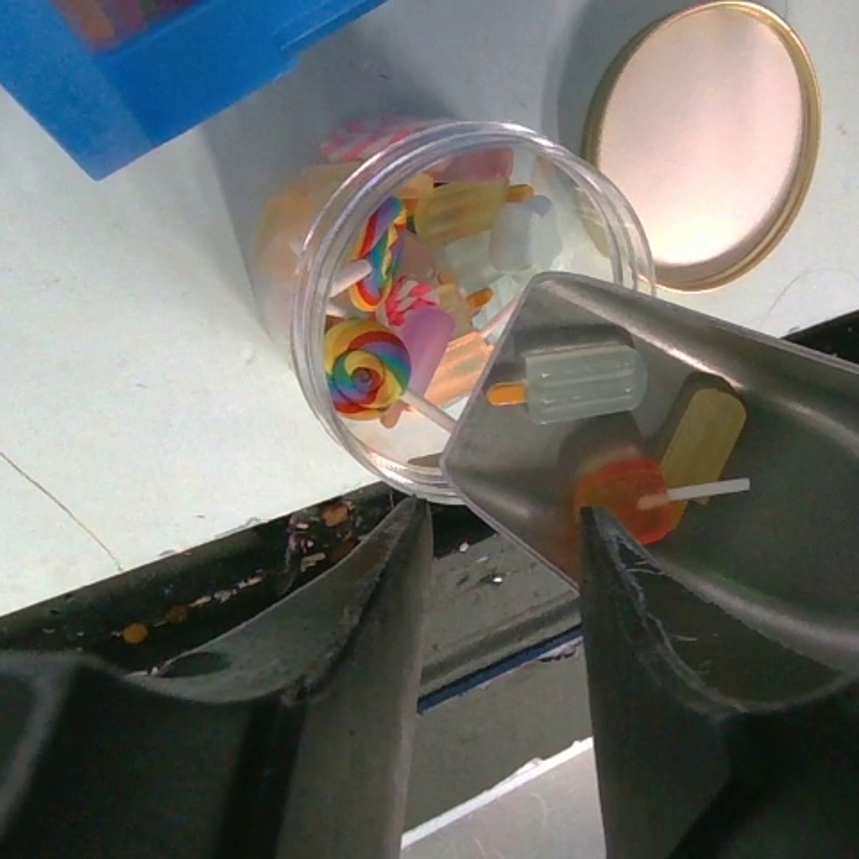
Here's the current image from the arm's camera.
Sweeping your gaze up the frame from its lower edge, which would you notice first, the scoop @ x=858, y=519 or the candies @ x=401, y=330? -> The scoop.
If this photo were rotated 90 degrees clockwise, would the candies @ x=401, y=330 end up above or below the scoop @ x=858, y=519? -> Above.
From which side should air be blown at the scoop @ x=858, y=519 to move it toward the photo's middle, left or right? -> Right.
